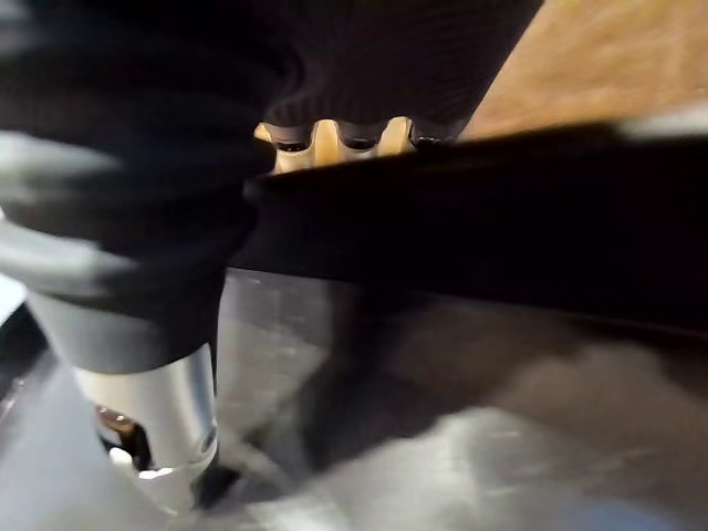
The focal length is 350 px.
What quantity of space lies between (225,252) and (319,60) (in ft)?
0.128

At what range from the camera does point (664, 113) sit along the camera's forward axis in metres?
0.072

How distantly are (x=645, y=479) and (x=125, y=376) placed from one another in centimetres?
10.1

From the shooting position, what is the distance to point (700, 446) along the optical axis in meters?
0.066

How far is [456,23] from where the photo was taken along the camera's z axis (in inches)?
2.46

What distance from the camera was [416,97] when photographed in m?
0.084

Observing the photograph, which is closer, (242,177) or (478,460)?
(242,177)

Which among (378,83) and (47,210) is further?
(378,83)

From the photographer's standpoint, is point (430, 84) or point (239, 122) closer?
point (239, 122)

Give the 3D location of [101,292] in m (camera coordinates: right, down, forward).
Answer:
(-0.035, 0.001, 0.052)

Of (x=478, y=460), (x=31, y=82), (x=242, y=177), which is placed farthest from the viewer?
(x=478, y=460)

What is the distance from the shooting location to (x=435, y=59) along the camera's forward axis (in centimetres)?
7.1

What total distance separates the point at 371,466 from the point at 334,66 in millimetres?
91

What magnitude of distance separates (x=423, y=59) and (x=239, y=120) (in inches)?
1.62

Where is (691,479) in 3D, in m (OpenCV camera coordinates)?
(0.067, 0.037, 0.065)

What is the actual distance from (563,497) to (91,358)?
0.095 m

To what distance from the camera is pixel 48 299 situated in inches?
2.08

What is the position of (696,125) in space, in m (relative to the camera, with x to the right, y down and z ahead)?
(0.072, -0.031, 0.068)

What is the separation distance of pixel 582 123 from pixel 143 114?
0.090 meters

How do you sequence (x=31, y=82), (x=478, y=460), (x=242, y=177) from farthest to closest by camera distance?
(x=478, y=460) > (x=242, y=177) > (x=31, y=82)

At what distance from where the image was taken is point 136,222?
50 millimetres

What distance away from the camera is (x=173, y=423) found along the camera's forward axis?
0.238 ft

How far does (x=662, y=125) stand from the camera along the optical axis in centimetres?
7.1
